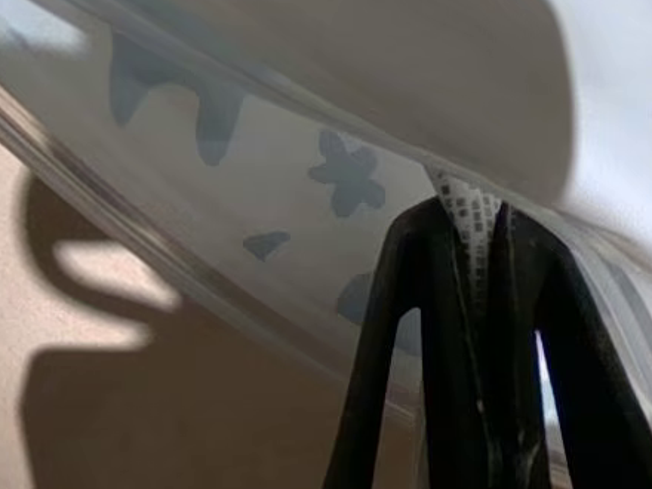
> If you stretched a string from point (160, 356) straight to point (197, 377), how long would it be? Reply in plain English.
My estimate is 0.008 m.
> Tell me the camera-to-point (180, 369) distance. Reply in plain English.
Estimated at 0.193 m.
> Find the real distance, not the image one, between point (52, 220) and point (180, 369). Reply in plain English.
Estimated: 0.038 m.
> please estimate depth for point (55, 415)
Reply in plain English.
It's 0.193 m away.
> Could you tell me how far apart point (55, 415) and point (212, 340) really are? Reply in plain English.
It comes to 0.034 m.
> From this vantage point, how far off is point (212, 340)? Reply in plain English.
The depth is 0.193 m.
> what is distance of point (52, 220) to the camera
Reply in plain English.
It's roughly 0.188 m from the lens.
